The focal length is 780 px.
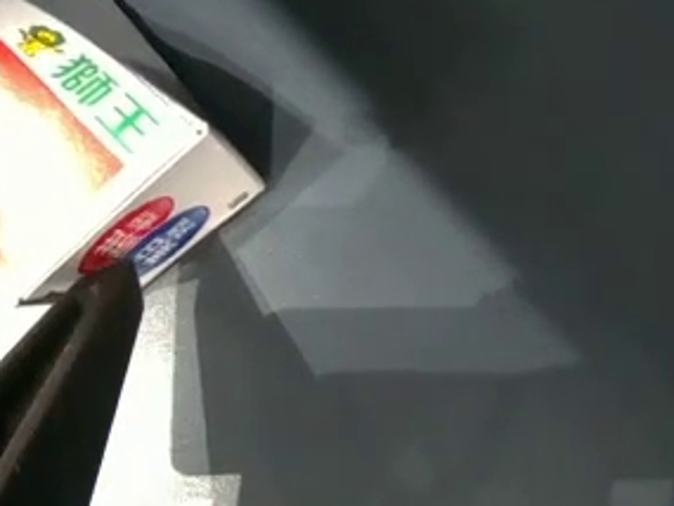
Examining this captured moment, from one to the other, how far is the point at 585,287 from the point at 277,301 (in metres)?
0.066

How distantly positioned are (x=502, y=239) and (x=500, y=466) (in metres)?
0.048

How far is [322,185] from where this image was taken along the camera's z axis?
0.164m

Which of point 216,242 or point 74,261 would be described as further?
point 216,242

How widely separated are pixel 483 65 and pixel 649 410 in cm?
8.3

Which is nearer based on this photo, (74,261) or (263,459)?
(74,261)

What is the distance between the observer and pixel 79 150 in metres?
0.116

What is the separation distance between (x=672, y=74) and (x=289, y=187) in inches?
3.49

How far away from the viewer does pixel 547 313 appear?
6.51 inches

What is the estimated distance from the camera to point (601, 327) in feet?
0.545

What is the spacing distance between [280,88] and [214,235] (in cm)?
3.4

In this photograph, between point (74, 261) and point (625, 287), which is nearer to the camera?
point (74, 261)

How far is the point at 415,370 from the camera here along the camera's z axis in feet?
0.531

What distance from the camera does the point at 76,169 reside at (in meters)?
0.116

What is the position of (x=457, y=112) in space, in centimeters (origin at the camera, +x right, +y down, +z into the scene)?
(2.6, -3.0, 16.8)

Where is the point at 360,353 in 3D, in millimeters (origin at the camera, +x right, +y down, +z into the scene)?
(5, 21, 161)

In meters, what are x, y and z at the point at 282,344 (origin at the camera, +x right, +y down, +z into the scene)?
(-0.011, 0.019, 0.160)

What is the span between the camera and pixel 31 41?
0.119 metres

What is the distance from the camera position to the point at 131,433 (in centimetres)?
15.7

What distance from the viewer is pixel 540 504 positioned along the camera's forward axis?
6.34 inches

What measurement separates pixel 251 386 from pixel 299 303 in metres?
0.019
